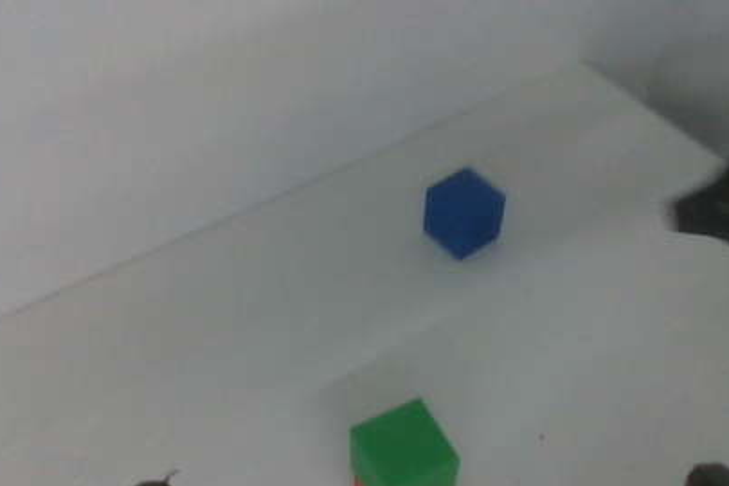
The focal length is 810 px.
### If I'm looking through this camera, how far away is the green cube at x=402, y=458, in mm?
486 millimeters

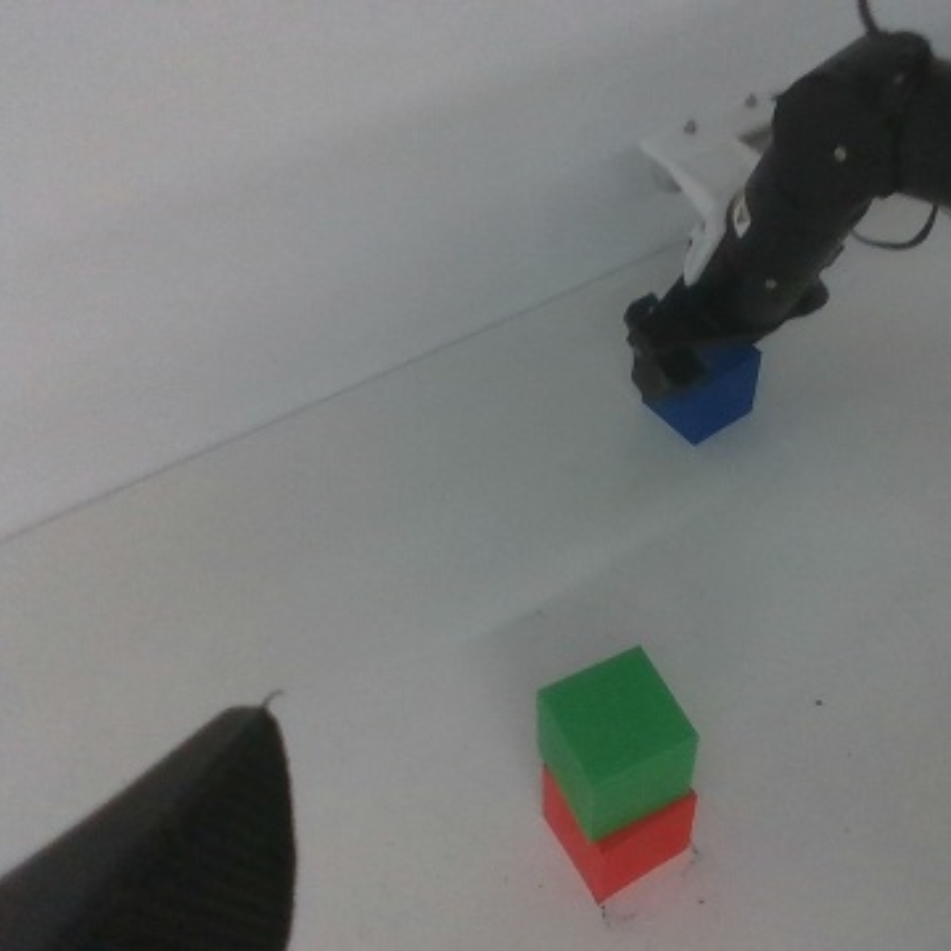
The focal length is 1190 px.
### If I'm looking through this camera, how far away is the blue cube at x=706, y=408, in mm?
726 millimeters

